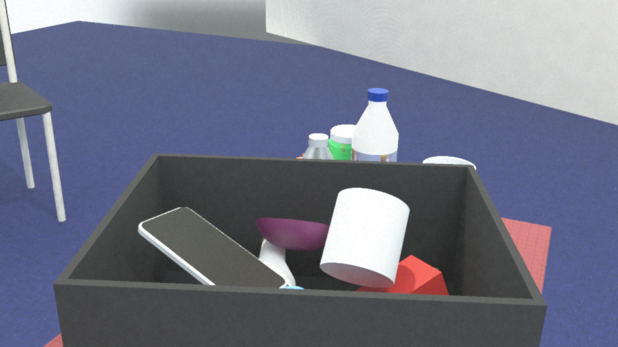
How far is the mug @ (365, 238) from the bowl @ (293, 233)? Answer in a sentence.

Taking depth into account, the mug @ (365, 238) and the bowl @ (293, 233) are 9.2 cm apart.

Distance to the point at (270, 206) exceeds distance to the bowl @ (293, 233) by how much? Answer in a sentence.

The additional distance from the camera to the point at (270, 206), beyond the bowl @ (293, 233), is 11.3 cm.

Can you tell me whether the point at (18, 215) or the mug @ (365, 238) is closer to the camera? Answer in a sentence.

Comparing how far the point at (18, 215) and the mug @ (365, 238) are from the camera, the nearer is the mug @ (365, 238).

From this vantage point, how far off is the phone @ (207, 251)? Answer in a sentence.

The phone @ (207, 251) is at a depth of 62.2 cm.

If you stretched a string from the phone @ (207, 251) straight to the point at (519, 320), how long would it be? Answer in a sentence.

The segment joining the phone @ (207, 251) and the point at (519, 320) has a length of 29.9 cm.

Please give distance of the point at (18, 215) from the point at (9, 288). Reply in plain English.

Straight-line distance, the point at (18, 215) to the point at (9, 288): 52.8 cm.

